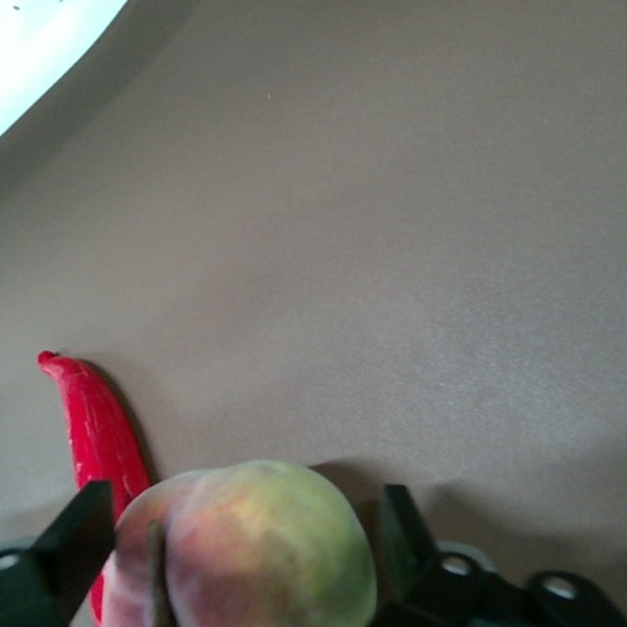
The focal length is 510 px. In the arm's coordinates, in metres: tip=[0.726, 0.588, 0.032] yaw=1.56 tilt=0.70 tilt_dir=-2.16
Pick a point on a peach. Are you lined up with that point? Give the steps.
Peach: pixel (257, 547)
Spot straight below the gripper: (253, 499)
Gap right in the image ≈ 0.020 m
Gap up in the image ≈ -0.009 m
Image right, in the arm's axes = (cos(yaw), sin(yaw)) = (cos(1.56), sin(1.56)) = (0.011, 1.000)
Image up, in the arm's axes = (-sin(yaw), cos(yaw)) = (-1.000, 0.011)
Move = gap right * image right + gap up * image up = 0.020 * (0.011, 1.000) + (-0.009) * (-1.000, 0.011) = (0.009, 0.020) m
Target = tip + move = (0.726, 0.588) + (0.009, 0.020) = (0.735, 0.608) m
Distance to move = sqrt(0.009^2 + 0.020^2) = 0.022 m
Lined up (within 0.02 m)? 0.022 >= 0.02, so no
